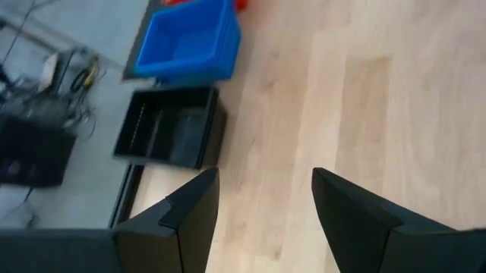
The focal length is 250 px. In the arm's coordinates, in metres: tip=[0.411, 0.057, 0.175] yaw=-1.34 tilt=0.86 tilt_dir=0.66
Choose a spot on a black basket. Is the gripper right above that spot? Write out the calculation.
Black basket: pixel (175, 124)
Going straight down, the gripper lands at: (330, 219)
Offset right in the picture ≈ -0.219 m
Offset up in the picture ≈ 0.154 m
Picture right, in the arm's axes = (cos(yaw), sin(yaw)) = (cos(-1.34), sin(-1.34)) = (0.229, -0.973)
Picture up, in the arm's axes = (-sin(yaw), cos(yaw)) = (0.973, 0.229)
Move = offset right · picture right + offset up · picture up = -0.219 · (0.229, -0.973) + 0.154 · (0.973, 0.229) = (0.100, 0.248) m
Target = tip + move = (0.411, 0.057) + (0.100, 0.248) = (0.511, 0.305) m
Distance to move = √(0.100² + 0.248²) = 0.267 m
Lined up (within 0.02 m)? 0.267 ≥ 0.02, so no
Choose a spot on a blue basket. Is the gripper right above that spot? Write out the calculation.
Blue basket: pixel (191, 42)
Going straight down, the gripper lands at: (330, 219)
Offset right in the picture ≈ -0.191 m
Offset up in the picture ≈ 0.305 m
Picture right, in the arm's axes = (cos(yaw), sin(yaw)) = (cos(-1.34), sin(-1.34)) = (0.229, -0.973)
Picture up, in the arm's axes = (-sin(yaw), cos(yaw)) = (0.973, 0.229)
Move = offset right · picture right + offset up · picture up = -0.191 · (0.229, -0.973) + 0.305 · (0.973, 0.229) = (0.253, 0.256) m
Target = tip + move = (0.411, 0.057) + (0.253, 0.256) = (0.664, 0.313) m
Distance to move = √(0.253² + 0.256²) = 0.360 m
Lined up (within 0.02 m)? 0.360 ≥ 0.02, so no
